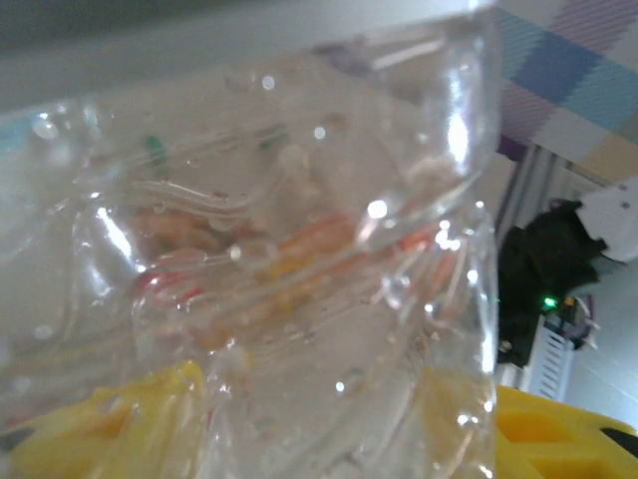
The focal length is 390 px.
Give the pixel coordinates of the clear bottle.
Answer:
(299,259)

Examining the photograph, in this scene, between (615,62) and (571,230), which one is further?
(615,62)

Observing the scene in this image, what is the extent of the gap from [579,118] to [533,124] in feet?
0.215

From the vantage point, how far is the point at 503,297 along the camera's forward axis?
0.480 metres

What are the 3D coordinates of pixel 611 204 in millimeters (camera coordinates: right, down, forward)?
(275, -34, 357)

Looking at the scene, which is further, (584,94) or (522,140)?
(522,140)

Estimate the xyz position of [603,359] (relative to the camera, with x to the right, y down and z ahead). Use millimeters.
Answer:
(361, 148, 482)

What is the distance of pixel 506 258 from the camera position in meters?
0.478

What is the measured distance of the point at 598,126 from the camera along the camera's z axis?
2.014ft

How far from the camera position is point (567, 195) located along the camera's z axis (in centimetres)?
62.7

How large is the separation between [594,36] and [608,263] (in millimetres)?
364

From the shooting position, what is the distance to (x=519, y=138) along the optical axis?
69.0 centimetres

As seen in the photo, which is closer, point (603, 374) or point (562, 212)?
point (562, 212)

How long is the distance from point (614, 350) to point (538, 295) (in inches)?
5.87

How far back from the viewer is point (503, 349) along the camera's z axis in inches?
17.94

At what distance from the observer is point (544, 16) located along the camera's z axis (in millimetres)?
552

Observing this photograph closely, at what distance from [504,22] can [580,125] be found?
8.14 inches

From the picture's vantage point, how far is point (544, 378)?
0.456 metres
